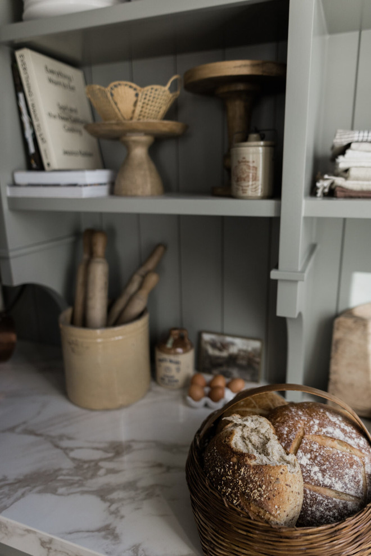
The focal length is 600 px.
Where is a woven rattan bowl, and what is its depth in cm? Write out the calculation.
Location: (132, 100)
Edges: (90, 101), (178, 95)
Apparent size = sqrt((178 - 90)^2 + (101 - 95)^2) = 88 px
Physical size ≈ 17.5 cm
Depth = focal length * physical size / apparent size = 600 * 17.5 / 88 = 119.3 cm
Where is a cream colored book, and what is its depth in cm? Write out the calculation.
Location: (59, 111)
Edges: (28, 48), (80, 168)
Apparent size = sqrt((80 - 28)^2 + (168 - 48)^2) = 131 px
Physical size ≈ 29.0 cm
Depth = focal length * physical size / apparent size = 600 * 29.0 / 131 = 132.8 cm
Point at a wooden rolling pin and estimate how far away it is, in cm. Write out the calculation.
Location: (82, 280)
Edges: (76, 325), (89, 228)
Apparent size = sqrt((89 - 76)^2 + (325 - 228)^2) = 98 px
Physical size ≈ 22.7 cm
Depth = focal length * physical size / apparent size = 600 * 22.7 / 98 = 139.0 cm
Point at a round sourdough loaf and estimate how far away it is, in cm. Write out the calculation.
Location: (255, 471)
Edges: (224, 428), (294, 524)
Apparent size = sqrt((294 - 224)^2 + (524 - 428)^2) = 119 px
Physical size ≈ 18.2 cm
Depth = focal length * physical size / apparent size = 600 * 18.2 / 119 = 91.8 cm
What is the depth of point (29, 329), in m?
1.77
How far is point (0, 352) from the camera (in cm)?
159.3
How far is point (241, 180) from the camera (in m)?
1.11
